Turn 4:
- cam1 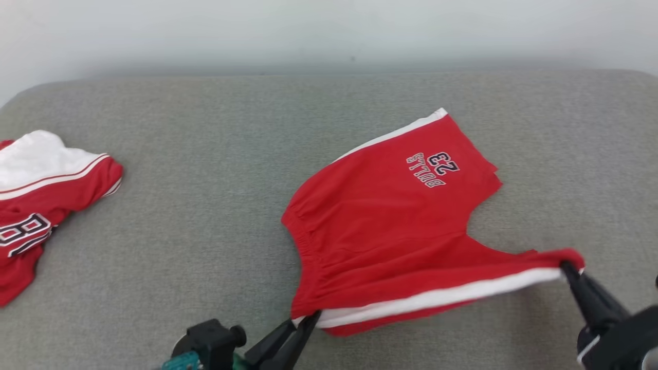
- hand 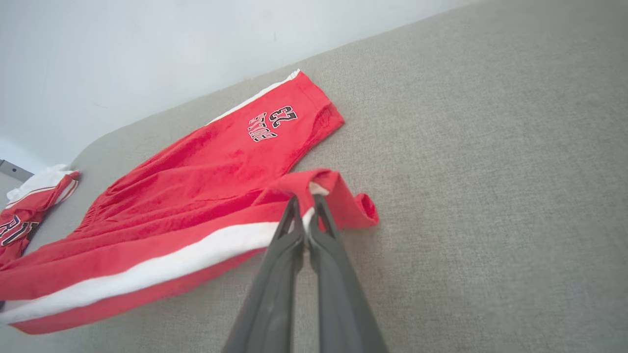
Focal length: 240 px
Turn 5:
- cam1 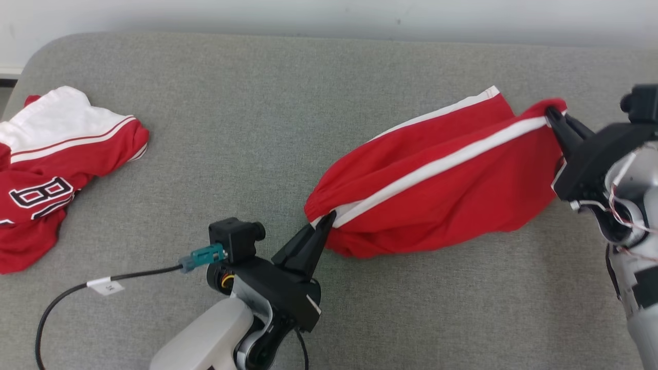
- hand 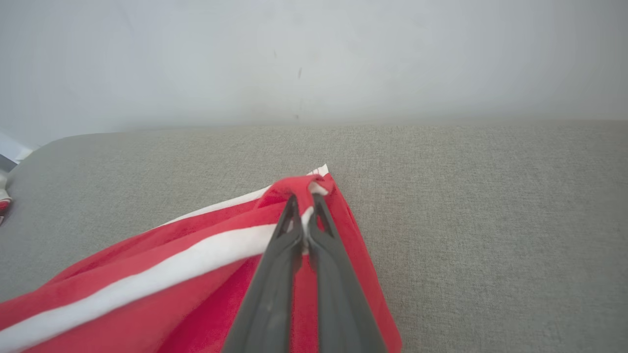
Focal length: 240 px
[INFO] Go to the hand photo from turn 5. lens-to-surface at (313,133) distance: 31.0 cm
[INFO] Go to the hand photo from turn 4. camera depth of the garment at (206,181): 27.8 cm
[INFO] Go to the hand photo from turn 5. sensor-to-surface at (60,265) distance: 25.3 cm
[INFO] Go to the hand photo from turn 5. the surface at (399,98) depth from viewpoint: 39.2 cm
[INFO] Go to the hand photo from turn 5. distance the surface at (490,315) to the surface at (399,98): 33.7 cm
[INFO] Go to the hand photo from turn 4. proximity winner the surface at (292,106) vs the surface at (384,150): the surface at (384,150)
